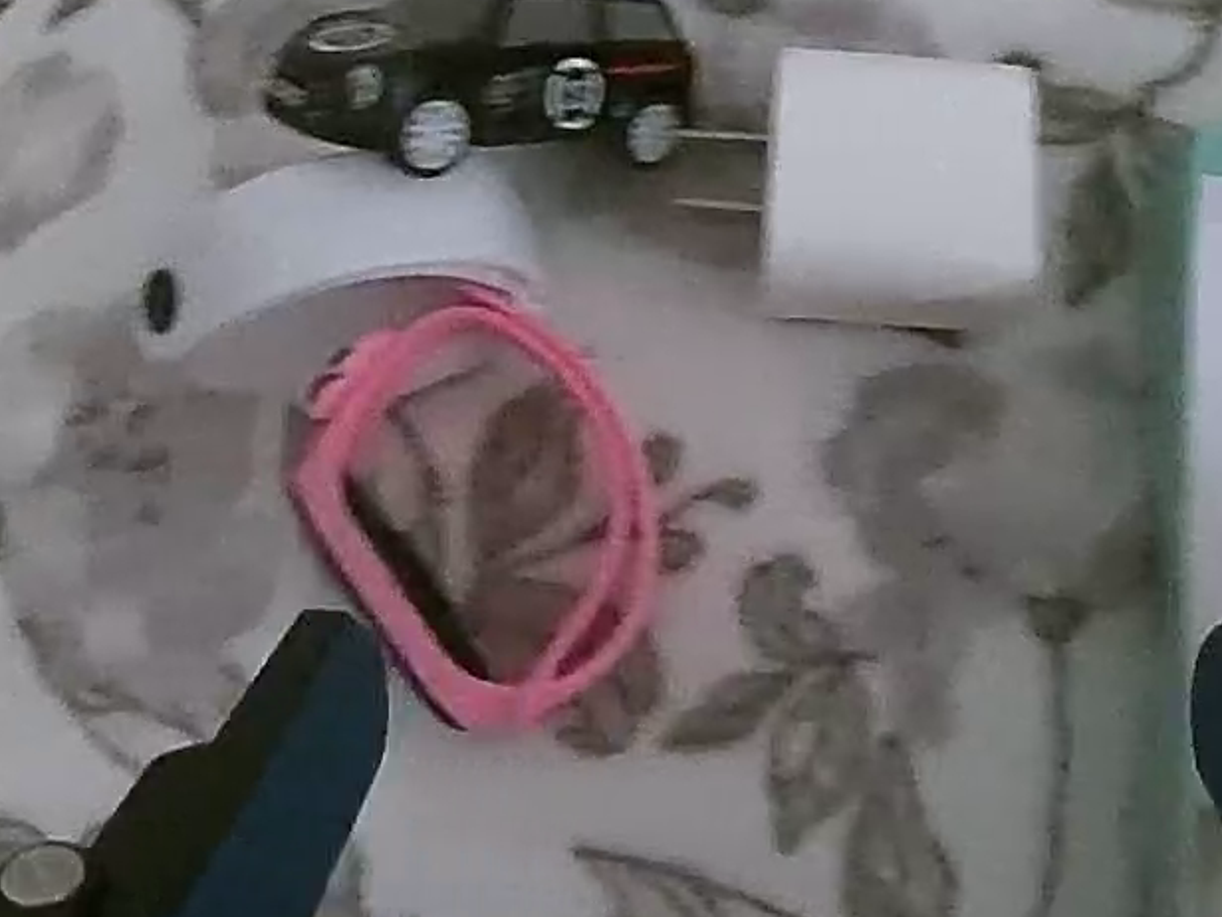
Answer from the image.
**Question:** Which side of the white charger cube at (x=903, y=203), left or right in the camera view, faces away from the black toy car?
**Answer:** Right.

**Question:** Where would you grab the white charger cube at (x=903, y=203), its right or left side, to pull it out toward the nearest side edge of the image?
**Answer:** Right.

